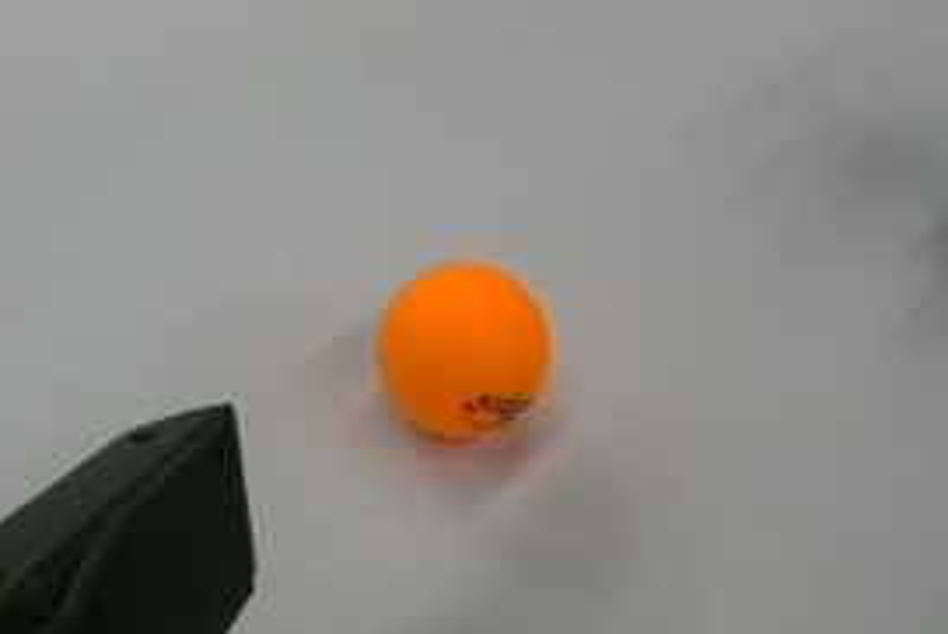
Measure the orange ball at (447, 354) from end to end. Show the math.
Real size: about 3.9 cm
Endpoints: (383, 387), (539, 309)
Size in pixels = sqrt((539 - 383)^2 + (387 - 309)^2) = 174 px
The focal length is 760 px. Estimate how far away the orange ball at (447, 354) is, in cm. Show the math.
Depth = focal length * real size / size in pixels = 760 * 3.9 / 174 = 17.0 cm
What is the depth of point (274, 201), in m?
0.227
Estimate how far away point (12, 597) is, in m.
0.057
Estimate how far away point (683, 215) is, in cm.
26.1
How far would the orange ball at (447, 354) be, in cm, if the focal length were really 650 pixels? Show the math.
Depth = focal length * real size / size in pixels = 650 * 3.9 / 174 = 14.6 cm
